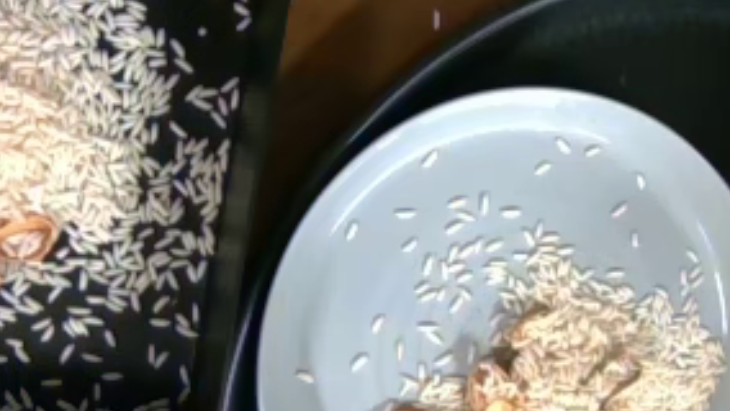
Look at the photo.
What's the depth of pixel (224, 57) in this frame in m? 0.28 meters
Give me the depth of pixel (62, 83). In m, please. 0.27 meters
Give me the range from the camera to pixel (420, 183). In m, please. 0.28 meters
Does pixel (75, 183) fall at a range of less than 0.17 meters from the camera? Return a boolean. false
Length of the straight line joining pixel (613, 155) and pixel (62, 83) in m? 0.19 meters
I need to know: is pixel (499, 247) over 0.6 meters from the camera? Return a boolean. false
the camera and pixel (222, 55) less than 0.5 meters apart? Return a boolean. true
